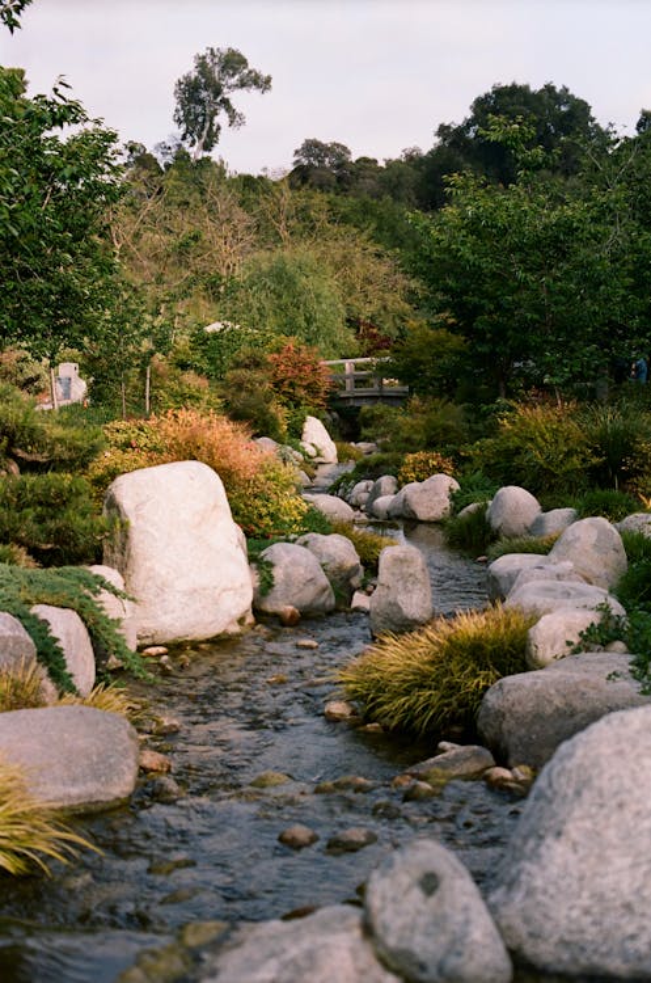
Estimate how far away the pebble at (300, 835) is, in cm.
542.2
